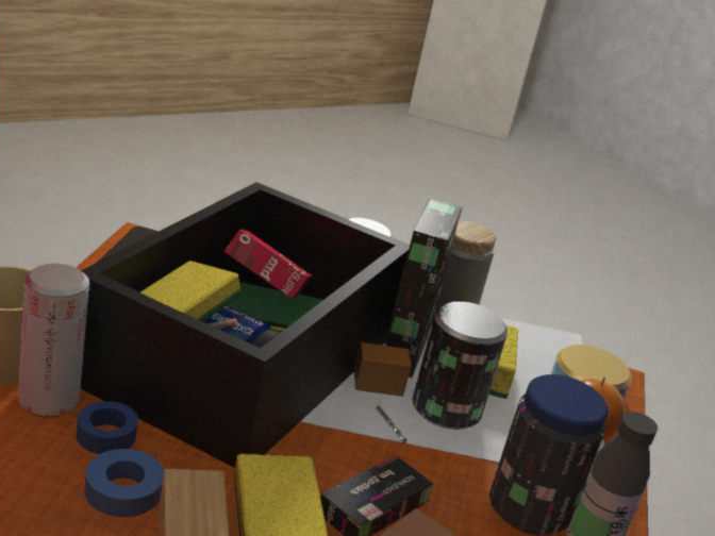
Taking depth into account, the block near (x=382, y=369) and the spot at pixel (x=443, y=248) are 14 cm apart.
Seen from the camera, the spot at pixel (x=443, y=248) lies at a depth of 104 cm.
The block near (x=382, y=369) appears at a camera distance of 106 cm.
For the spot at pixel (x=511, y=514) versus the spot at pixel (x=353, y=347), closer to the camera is the spot at pixel (x=511, y=514).
